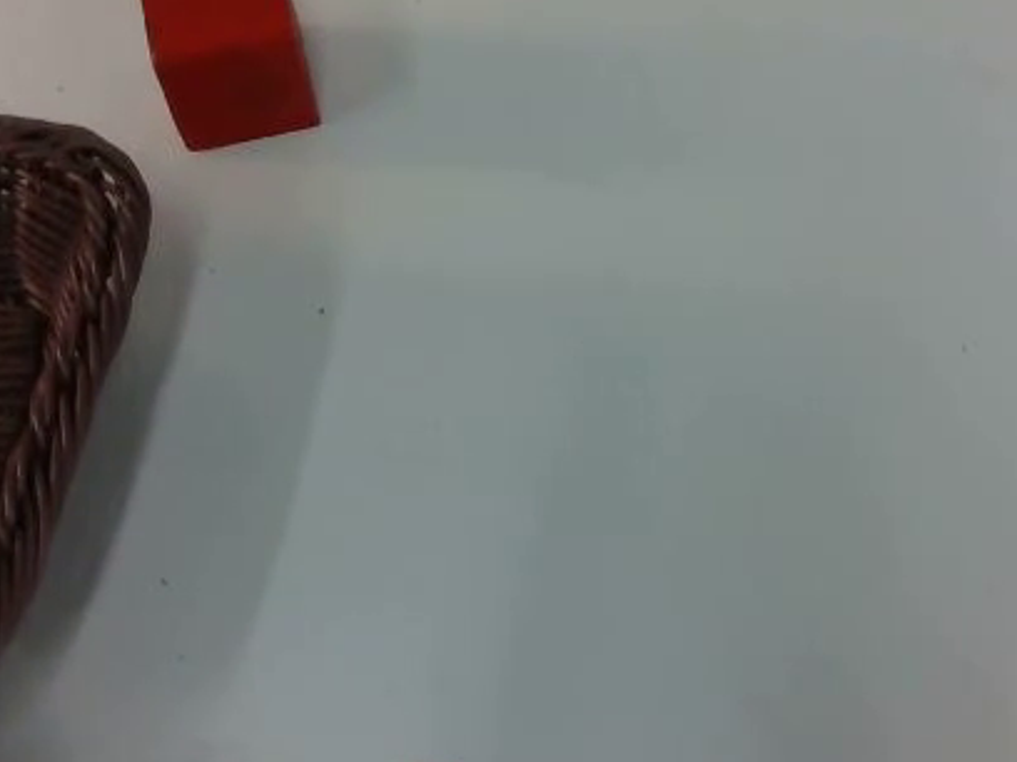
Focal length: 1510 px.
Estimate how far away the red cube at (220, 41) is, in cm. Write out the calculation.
Actual span: about 4.8 cm
Endpoints: (154, 56), (297, 24)
Span in the image = sqrt((297 - 154)^2 + (56 - 24)^2) = 147 px
Depth = focal length * actual span / span in the image = 1510 * 4.8 / 147 = 49.3 cm
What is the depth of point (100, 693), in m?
0.46
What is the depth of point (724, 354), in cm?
50.2
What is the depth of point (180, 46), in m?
0.51
